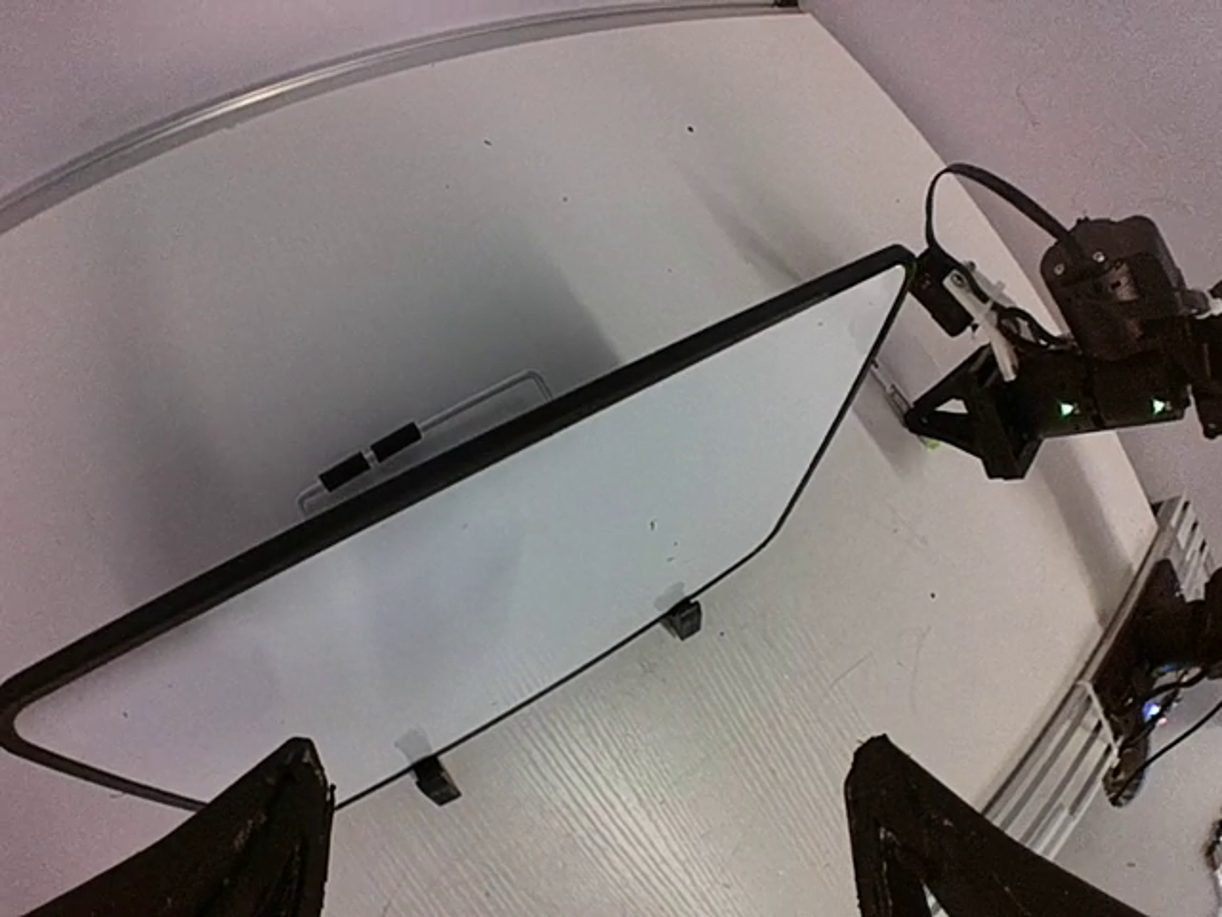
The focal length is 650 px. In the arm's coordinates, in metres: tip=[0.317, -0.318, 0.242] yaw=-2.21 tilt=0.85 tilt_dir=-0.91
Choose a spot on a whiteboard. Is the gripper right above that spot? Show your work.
Whiteboard: pixel (392, 625)
Spot straight below the gripper: (470, 716)
Error right in the picture ≈ -0.033 m
Error up in the picture ≈ 0.028 m
Picture right, in the arm's axes = (cos(yaw), sin(yaw)) = (cos(-2.21), sin(-2.21)) = (-0.597, -0.803)
Picture up, in the arm's axes = (-sin(yaw), cos(yaw)) = (0.803, -0.597)
Move = error right × picture right + error up × picture up = -0.033 × (-0.597, -0.803) + 0.028 × (0.803, -0.597) = (0.042, 0.010) m
Target = tip + move = (0.317, -0.318) + (0.042, 0.010) = (0.359, -0.308) m
Length of the move = √(0.042² + 0.010²) = 0.043 m
Lined up (within 0.02 m)? 0.043 ≥ 0.02, so no
